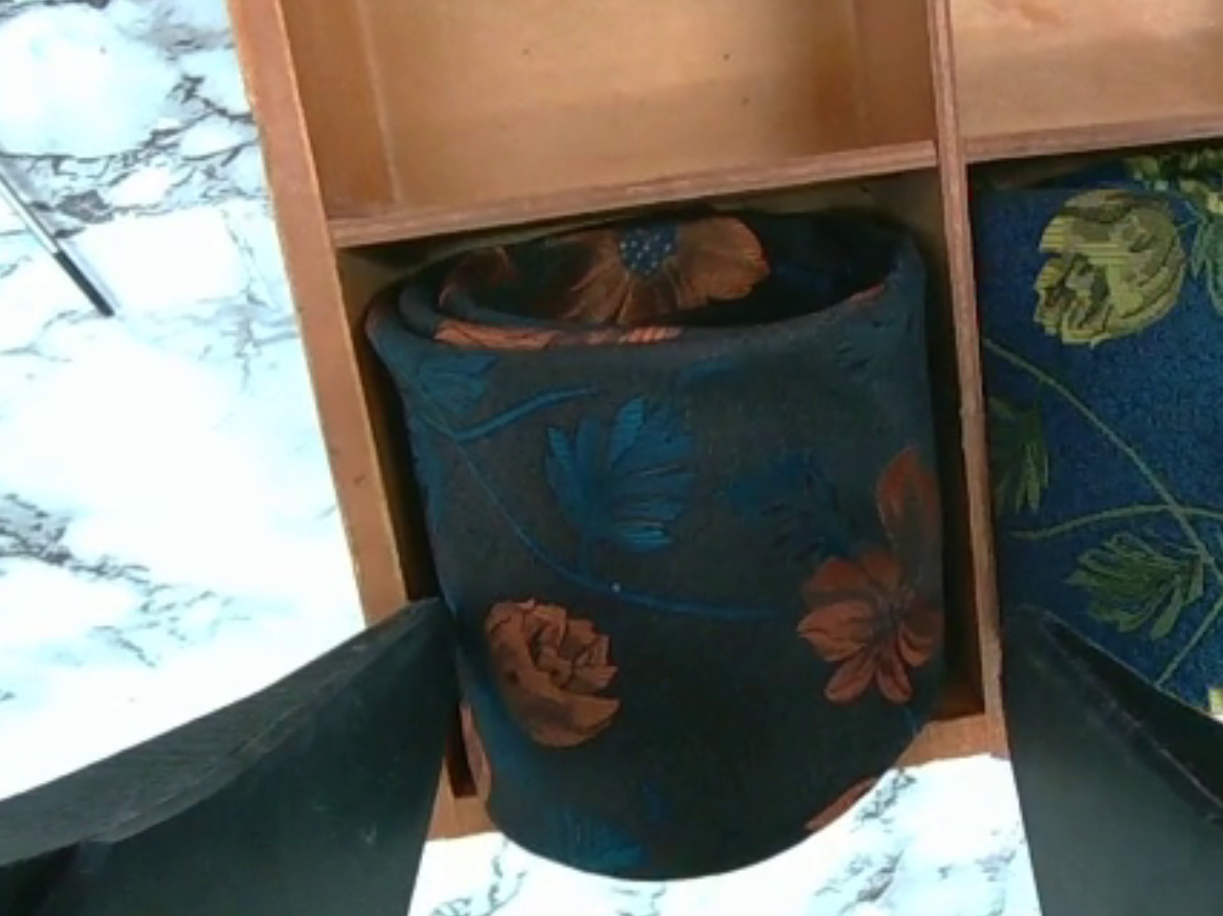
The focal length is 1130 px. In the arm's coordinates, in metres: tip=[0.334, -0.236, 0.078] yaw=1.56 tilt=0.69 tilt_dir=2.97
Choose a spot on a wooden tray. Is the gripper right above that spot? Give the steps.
Wooden tray: at (526, 10)
Spot straight below the gripper: (725, 633)
Error right in the image ≈ -0.026 m
Error up in the image ≈ 0.089 m
Image right, in the arm's axes = (cos(yaw), sin(yaw)) = (cos(1.56), sin(1.56)) = (0.011, 1.000)
Image up, in the arm's axes = (-sin(yaw), cos(yaw)) = (-1.000, 0.011)
Move = error right · image right + error up · image up = -0.026 · (0.011, 1.000) + 0.089 · (-1.000, 0.011) = (-0.089, -0.025) m
Target = tip + move = (0.334, -0.236) + (-0.089, -0.025) = (0.245, -0.261) m
Length of the move = √((-0.089)² + (-0.025)²) = 0.092 m
Lined up (within 0.02 m)? 0.092 ≥ 0.02, so no
